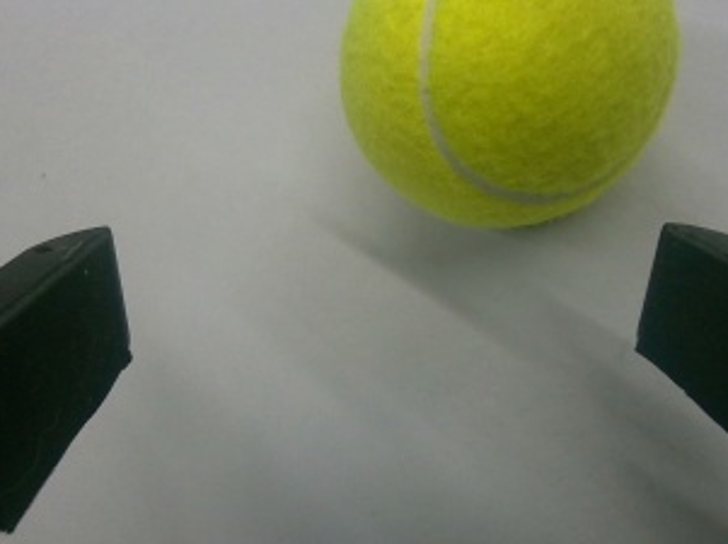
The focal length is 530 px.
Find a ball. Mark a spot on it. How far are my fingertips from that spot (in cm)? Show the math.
Where the fingertips would meet: pixel (386, 284), depth ≈ 11.2 cm
Ball: pixel (506, 83), depth ≈ 8.1 cm
Forward = object depth − fingertip depth = 8.1 − 11.2 = -3.1 cm
Right of the fingertips ≈ 1.6 cm
Down from the fingertips ≈ -3.3 cm
Total distance = √(forward² + right² + down²) = √((-3.1)² + 1.6² + (-3.3)²) = 4.8 cm
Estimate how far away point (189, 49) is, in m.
0.189
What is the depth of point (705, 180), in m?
0.122
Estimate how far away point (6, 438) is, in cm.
6.1
